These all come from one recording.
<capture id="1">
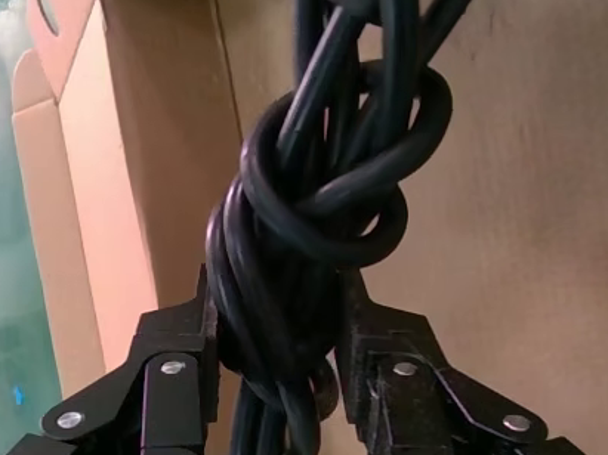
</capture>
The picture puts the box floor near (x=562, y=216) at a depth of 206 mm.
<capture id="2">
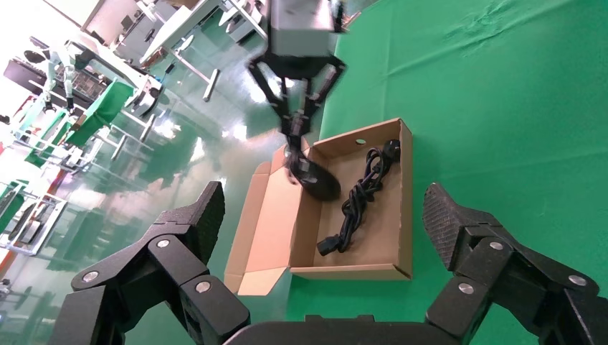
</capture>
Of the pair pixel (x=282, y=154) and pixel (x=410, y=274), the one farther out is pixel (x=282, y=154).
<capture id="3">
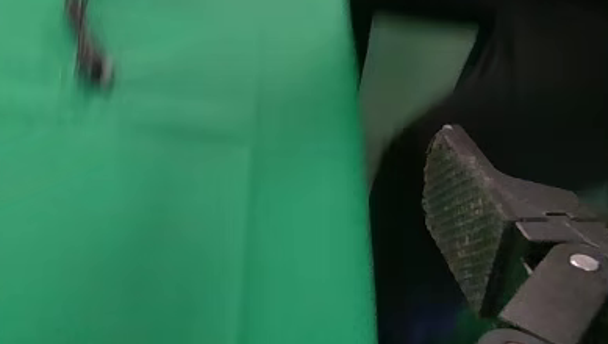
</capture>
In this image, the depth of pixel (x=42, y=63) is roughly 646 mm.
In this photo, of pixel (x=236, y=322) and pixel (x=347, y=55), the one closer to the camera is pixel (x=236, y=322).
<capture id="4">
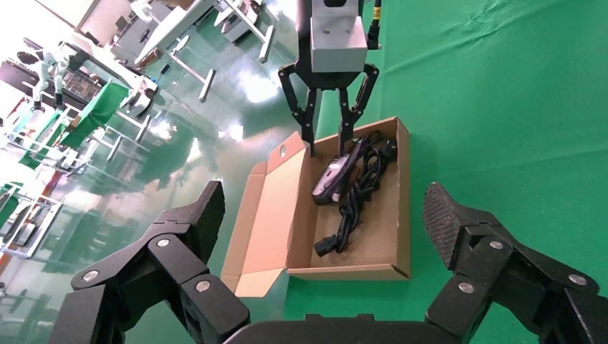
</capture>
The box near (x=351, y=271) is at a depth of 430 mm.
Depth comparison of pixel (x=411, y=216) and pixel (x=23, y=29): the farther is pixel (x=23, y=29).
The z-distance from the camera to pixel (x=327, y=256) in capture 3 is 580 mm.
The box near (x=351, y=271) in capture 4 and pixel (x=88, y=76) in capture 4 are 5837 mm apart.
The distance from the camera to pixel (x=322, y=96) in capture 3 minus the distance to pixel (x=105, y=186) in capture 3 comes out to 107 mm.
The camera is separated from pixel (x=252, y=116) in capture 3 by 653 mm.
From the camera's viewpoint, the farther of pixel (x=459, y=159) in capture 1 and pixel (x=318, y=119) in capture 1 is pixel (x=459, y=159) in capture 1.
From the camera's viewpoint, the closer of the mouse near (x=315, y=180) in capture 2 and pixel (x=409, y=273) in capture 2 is pixel (x=409, y=273) in capture 2.
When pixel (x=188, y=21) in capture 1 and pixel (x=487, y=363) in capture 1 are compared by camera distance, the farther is pixel (x=188, y=21) in capture 1.
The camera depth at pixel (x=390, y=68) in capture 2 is 641 mm.
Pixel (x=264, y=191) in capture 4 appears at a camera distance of 709 mm.
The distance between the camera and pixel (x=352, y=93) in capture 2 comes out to 680 mm.
